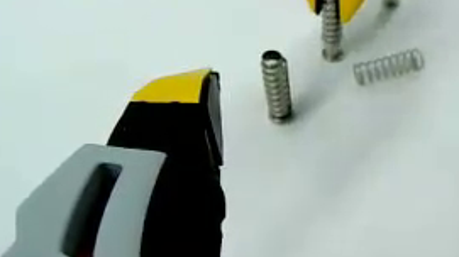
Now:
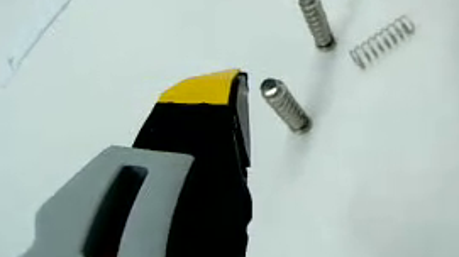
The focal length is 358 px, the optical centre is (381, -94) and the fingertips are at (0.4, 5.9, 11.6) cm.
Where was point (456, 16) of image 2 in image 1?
out of view
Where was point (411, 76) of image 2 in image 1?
[413, 105]
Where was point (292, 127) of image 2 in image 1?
[276, 116]
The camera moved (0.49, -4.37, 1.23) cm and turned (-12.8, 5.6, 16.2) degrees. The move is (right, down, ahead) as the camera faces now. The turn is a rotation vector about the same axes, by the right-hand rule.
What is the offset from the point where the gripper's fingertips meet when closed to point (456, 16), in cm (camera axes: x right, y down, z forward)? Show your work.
In image 1: out of view, so can't triangulate
Estimated depth ~ 27.6 cm
Right of the camera ~ 6.1 cm
Down from the camera ~ 8.9 cm
From the fingertips = (right, down, depth) - fingertips = (6.1, 8.9, 27.6) - (0.4, 5.9, 11.6) = (5.7, 3.0, 16.0) cm
If I closed now, would that point be between the fingertips? no
